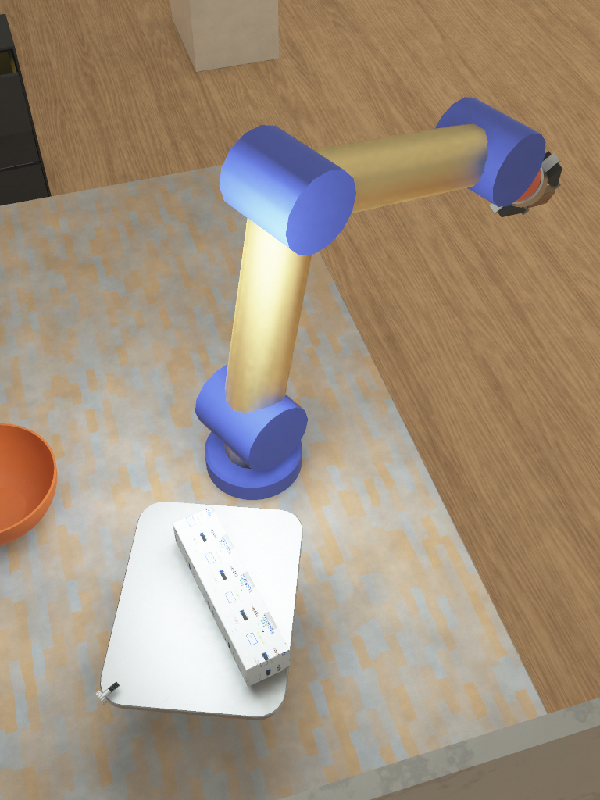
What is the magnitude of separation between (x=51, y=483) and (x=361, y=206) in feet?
1.632

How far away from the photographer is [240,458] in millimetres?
1183

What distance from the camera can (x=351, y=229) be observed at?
9.646ft

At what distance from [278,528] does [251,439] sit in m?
0.126

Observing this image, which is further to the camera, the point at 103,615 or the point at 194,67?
the point at 194,67

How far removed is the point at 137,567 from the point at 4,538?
0.200 m

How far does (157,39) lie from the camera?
3690mm

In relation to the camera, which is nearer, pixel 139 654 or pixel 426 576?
pixel 139 654

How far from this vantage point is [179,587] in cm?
101.7

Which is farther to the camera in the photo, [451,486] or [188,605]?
[451,486]

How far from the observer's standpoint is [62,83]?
3.489m

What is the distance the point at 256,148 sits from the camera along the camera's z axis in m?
0.967

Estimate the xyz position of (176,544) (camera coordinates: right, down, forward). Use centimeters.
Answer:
(-13.6, 15.8, 105.3)

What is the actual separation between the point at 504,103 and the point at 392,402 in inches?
93.62

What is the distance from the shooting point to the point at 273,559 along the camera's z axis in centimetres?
103.9

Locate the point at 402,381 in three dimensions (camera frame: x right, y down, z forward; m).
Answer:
(0.271, -0.048, 2.529)

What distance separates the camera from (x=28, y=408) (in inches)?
52.70
